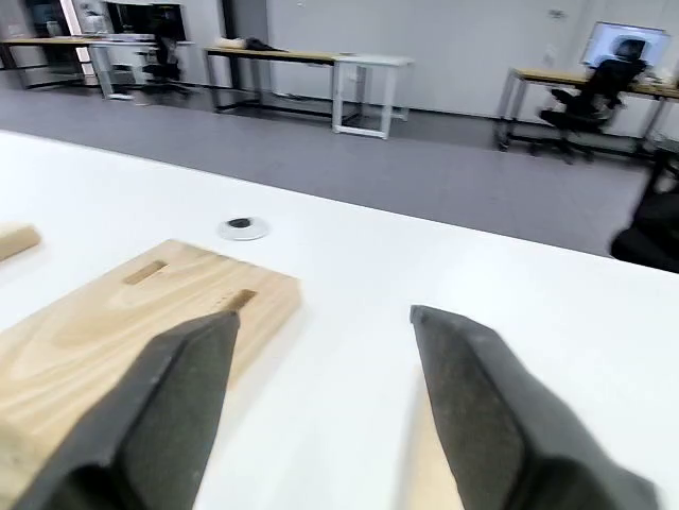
I want to know how far point (281, 350) is from the camera.
a) 24.3 centimeters b) 14.6 centimeters c) 8.8 centimeters d) 5.3 centimeters
a

Tell me the distance from the camera to point (627, 274).
a) 17.3 centimeters b) 134.5 centimeters c) 67.9 centimeters d) 34.2 centimeters
d

So how far away from us is point (603, 436) in this picture?
a) 11.7 centimeters b) 3.8 centimeters c) 6.6 centimeters d) 20.6 centimeters
d

Out of point (246, 392) and point (373, 232), which one is the farther away?
a) point (246, 392) b) point (373, 232)
b

Please report the distance between the lens and point (123, 493).
a) 10.5 centimeters b) 5.1 centimeters
b

How far off is point (551, 250) from whoever took this picture?
a) 19.5 centimeters b) 37.3 centimeters
b

